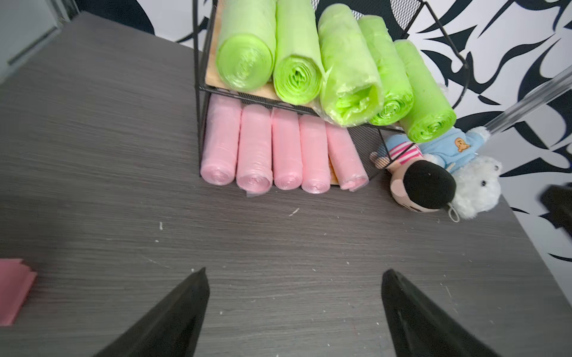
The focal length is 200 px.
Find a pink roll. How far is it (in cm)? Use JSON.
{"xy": [316, 177], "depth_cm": 31.1}
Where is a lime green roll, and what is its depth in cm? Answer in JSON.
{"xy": [398, 92], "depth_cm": 20.1}
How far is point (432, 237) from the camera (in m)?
0.409
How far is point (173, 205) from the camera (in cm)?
27.2
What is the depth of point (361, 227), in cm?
36.2
